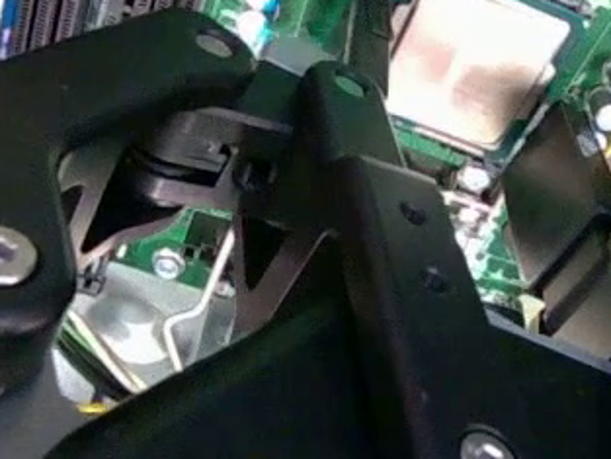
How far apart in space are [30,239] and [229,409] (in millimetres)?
24

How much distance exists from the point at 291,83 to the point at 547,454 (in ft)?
0.22

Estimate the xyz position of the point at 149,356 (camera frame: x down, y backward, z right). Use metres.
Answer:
(0.034, -0.224, -0.042)

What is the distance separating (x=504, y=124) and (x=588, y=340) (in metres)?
0.06

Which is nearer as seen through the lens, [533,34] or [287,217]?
[287,217]

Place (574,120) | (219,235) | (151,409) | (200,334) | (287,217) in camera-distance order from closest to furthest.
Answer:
(151,409) → (287,217) → (574,120) → (219,235) → (200,334)

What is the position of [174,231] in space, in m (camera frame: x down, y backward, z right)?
(0.000, -0.191, -0.031)

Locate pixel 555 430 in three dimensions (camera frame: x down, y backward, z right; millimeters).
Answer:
(21, -81, 26)

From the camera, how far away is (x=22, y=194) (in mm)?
77

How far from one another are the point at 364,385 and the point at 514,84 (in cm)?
9.4

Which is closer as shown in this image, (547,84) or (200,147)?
(200,147)

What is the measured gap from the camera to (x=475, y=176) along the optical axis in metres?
0.17

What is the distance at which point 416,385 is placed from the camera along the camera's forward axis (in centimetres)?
7.0

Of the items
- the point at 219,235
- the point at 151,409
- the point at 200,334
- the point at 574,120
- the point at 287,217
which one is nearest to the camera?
the point at 151,409

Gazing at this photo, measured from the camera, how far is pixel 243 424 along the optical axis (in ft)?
0.23

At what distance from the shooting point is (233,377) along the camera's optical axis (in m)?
0.07

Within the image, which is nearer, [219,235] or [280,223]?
[280,223]

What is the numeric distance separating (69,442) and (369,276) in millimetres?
32

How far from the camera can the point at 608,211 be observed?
0.12 meters

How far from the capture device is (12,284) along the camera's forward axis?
0.07m

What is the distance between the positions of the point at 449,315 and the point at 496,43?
0.08 m

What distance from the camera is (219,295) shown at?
19.9cm

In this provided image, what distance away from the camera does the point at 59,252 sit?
0.07 m
